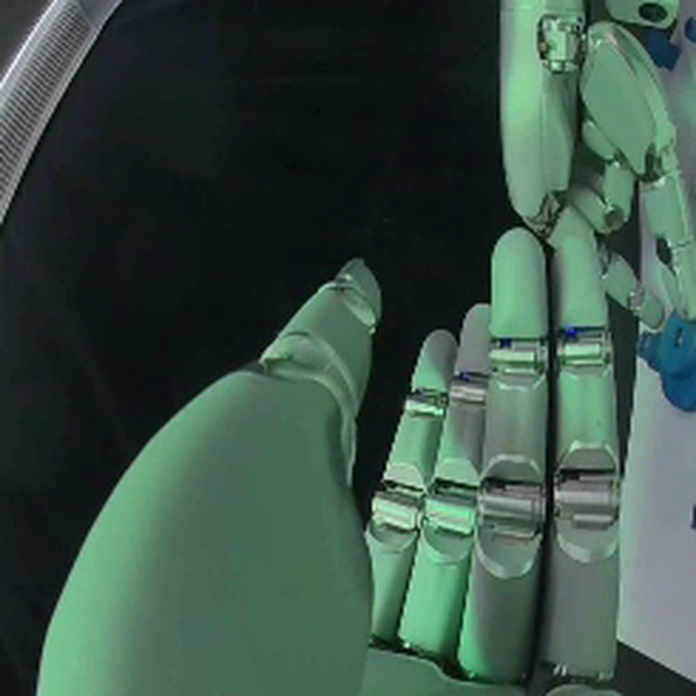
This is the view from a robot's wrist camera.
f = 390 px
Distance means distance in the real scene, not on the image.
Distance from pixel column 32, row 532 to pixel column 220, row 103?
It's about 32.6 inches.
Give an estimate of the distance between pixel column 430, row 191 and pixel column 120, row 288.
That's roughly 23.3 inches.
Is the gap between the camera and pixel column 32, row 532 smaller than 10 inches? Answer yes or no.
no
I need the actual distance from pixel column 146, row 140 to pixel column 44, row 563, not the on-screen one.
Close to 30.3 inches.
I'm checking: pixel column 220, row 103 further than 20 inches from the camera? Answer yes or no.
yes
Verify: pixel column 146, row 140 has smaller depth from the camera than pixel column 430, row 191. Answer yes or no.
no
